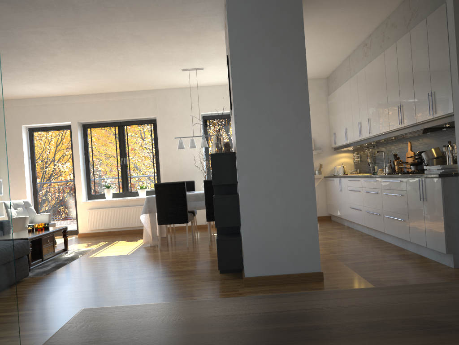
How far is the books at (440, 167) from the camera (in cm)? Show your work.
Opposite edges: (424, 167), (457, 166)
Real span ≈ 31.8 cm
Span in pixels = √((457 − 424)² + (167 − 166)²) = 33 px
Focal length ≈ 400 px
Distance = focal length × real span ÷ span in pixels = 400 × 31.8 ÷ 33 = 385.5 cm
